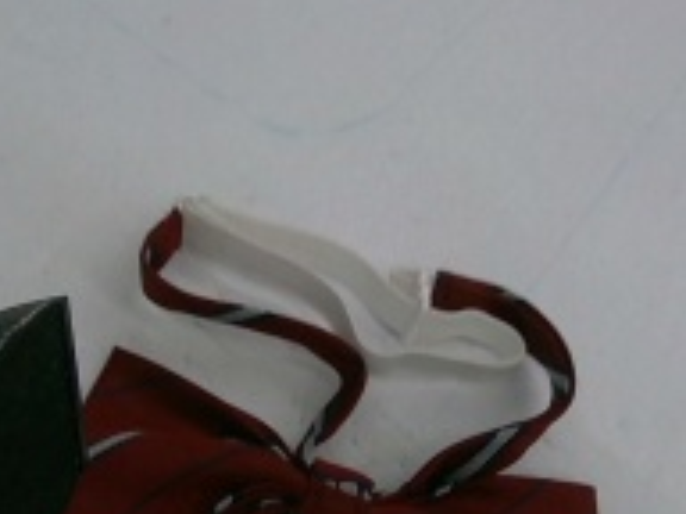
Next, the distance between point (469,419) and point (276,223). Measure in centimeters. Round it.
8 cm or so.
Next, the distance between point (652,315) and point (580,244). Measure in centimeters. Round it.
3 cm or so.
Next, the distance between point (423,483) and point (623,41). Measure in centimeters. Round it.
19 cm or so.
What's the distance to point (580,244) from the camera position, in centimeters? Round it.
That's 24 cm.
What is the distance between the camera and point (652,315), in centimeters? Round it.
23 cm.
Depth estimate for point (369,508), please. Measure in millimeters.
The camera is 175 mm from point (369,508).
